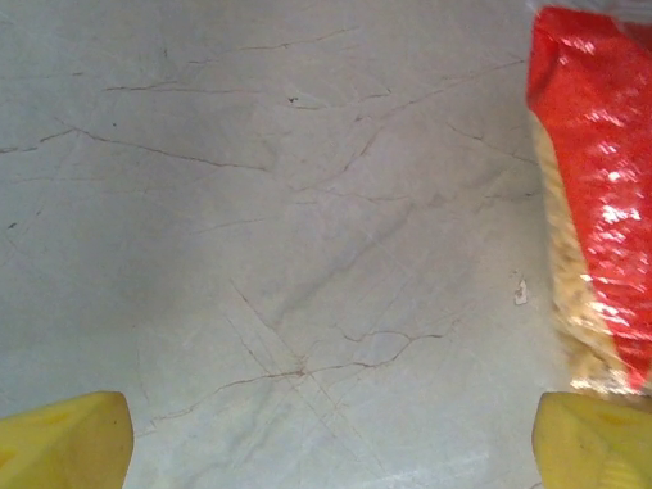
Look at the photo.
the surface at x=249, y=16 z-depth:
16.9 centimetres.
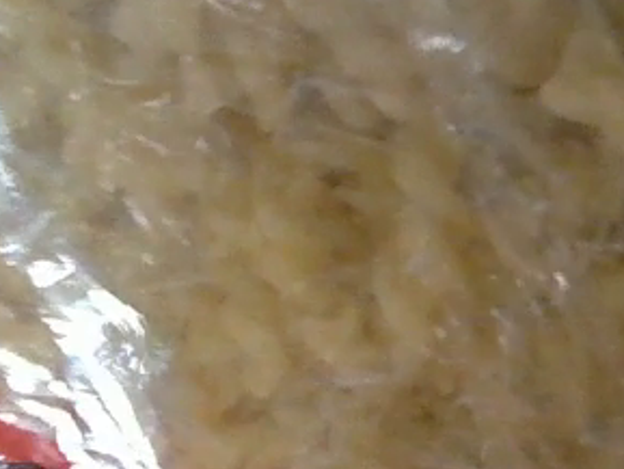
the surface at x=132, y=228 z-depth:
8.4 centimetres.
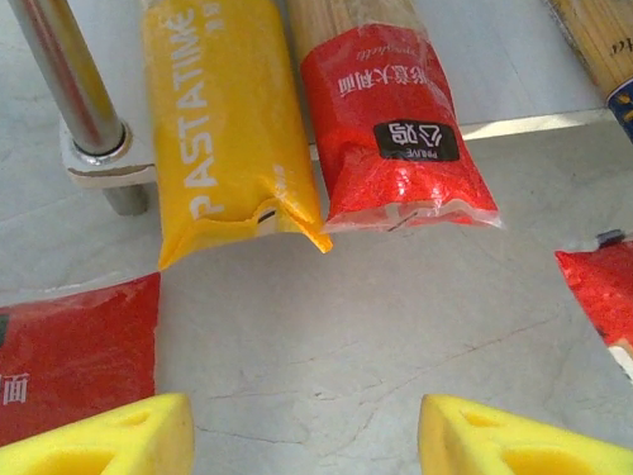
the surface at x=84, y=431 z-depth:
7.3 centimetres.
